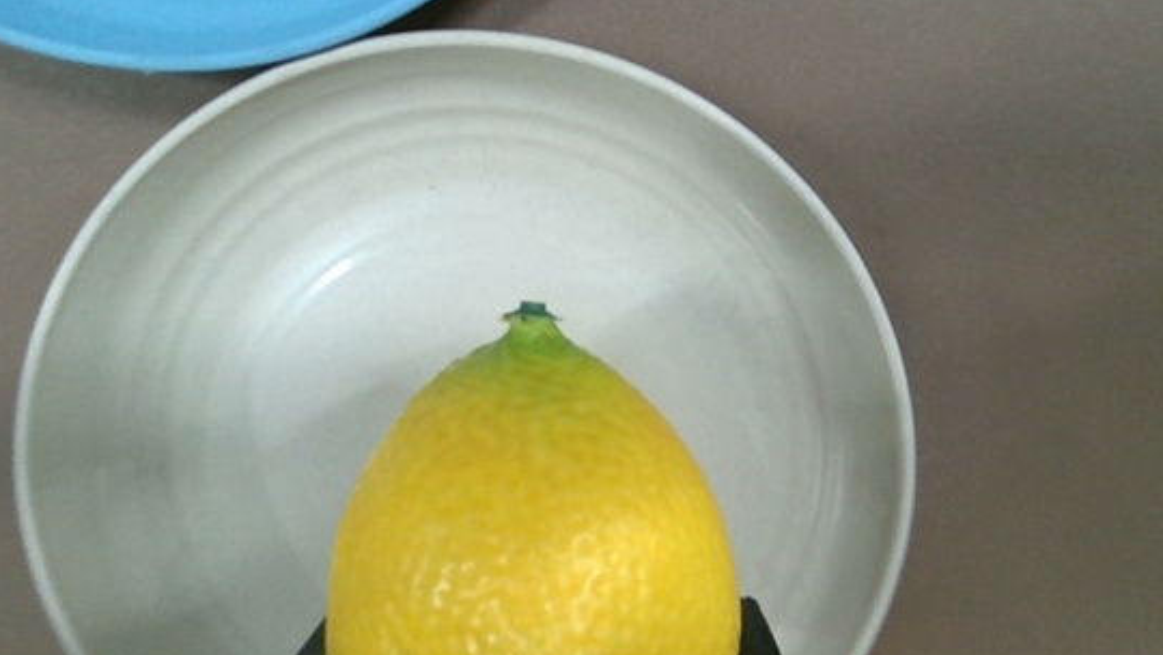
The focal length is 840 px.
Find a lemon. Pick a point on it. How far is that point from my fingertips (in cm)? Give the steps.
Where the fingertips would meet: pixel (547, 628), depth ≈ 16.4 cm
Lemon: pixel (533, 638), depth ≈ 10.4 cm
Ahead = object depth - fingertip depth = 10.4 - 16.4 = -6.0 cm
Right of the fingertips ≈ 0.2 cm
Down from the fingertips ≈ -2.1 cm
Total distance = √(ahead² + right² + down²) = √((-6.0)² + 0.2² + (-2.1)²) = 6.4 cm
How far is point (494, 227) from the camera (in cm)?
20.1
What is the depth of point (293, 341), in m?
0.21
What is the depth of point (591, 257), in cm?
20.2
